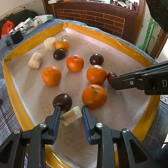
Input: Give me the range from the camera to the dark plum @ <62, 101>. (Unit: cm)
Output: 12.6 cm
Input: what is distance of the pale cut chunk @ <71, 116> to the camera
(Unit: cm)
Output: 10.7 cm
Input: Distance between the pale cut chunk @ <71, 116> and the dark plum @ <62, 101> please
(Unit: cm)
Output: 2.8 cm
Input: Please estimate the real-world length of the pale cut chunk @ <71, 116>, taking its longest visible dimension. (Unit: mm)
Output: 29 mm
